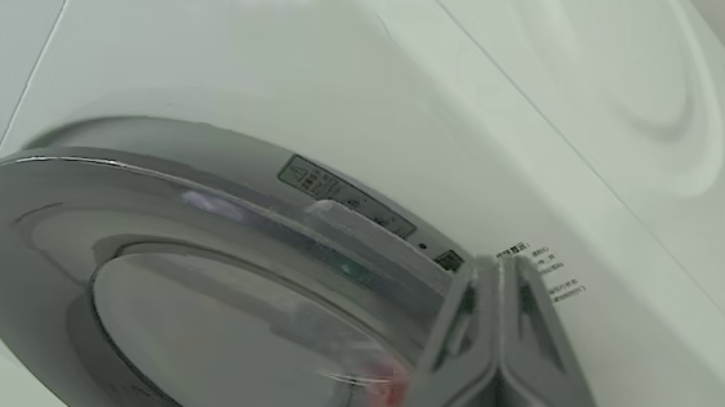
Less than 150 millimetres from the camera: is that where pixel (409, 299) is?
no
What's the distance to pixel (253, 130) from the camera position?
I'd estimate 338 millimetres.
Let me know the depth of pixel (210, 196).
About 318 millimetres from the camera.
